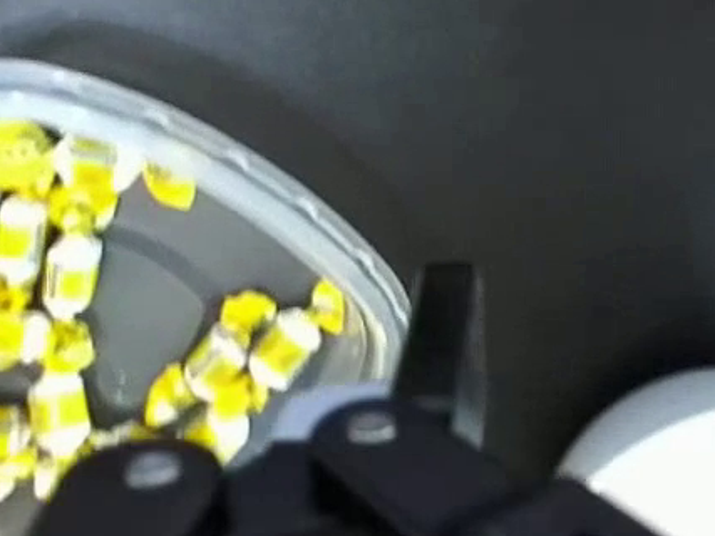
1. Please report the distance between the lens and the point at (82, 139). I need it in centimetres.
40
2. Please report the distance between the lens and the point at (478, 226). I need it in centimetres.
42
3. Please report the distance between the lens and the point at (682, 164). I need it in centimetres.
41
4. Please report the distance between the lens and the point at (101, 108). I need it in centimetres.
38
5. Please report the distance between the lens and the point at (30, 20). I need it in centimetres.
40
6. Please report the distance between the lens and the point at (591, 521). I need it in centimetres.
9
